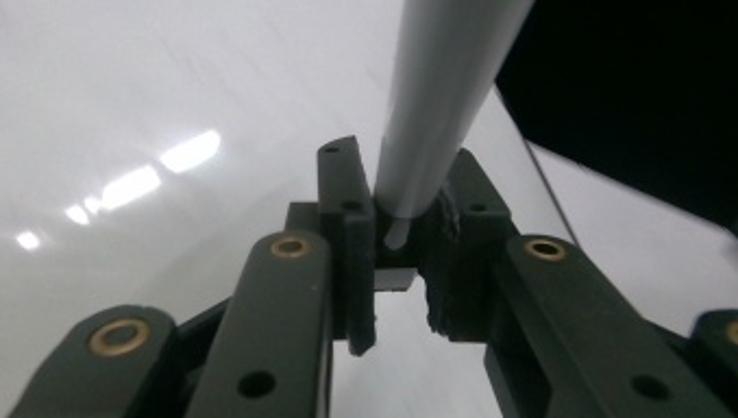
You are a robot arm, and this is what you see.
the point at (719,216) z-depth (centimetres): 45
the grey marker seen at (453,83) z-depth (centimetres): 6
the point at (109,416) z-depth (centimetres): 5
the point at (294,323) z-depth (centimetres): 6
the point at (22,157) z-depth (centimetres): 33
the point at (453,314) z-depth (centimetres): 9
